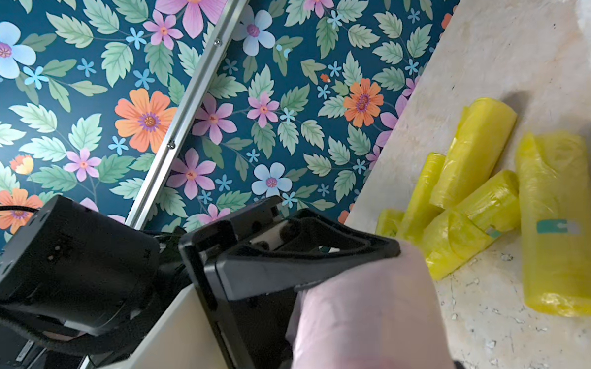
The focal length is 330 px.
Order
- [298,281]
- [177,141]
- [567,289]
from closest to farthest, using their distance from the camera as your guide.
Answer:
[298,281] → [567,289] → [177,141]

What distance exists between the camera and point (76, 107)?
71.2 centimetres

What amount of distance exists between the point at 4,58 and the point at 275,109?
0.45 m

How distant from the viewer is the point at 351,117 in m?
0.76

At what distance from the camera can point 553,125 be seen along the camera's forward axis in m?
0.30

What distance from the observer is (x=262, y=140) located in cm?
76.2

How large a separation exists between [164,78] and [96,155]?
192 mm

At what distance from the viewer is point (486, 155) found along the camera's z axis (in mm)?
336

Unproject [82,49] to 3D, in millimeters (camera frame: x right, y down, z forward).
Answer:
(-368, -225, 688)

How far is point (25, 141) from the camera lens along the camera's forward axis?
0.72 metres

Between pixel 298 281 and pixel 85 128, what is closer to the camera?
pixel 298 281

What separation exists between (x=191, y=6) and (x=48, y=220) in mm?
592

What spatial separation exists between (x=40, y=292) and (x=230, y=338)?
0.10 metres

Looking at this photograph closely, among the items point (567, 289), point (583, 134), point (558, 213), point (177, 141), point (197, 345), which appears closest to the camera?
point (197, 345)

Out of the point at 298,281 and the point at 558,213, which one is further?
the point at 558,213

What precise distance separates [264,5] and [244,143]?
264 millimetres

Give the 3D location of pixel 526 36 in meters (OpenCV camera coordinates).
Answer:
(0.313, -0.189, 0.398)

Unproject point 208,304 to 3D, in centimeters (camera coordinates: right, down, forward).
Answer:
(-3.8, 5.2, 16.4)

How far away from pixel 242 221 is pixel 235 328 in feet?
0.16

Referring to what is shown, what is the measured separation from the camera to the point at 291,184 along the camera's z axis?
2.601ft

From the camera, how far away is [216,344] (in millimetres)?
167

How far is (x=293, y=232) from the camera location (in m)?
0.17
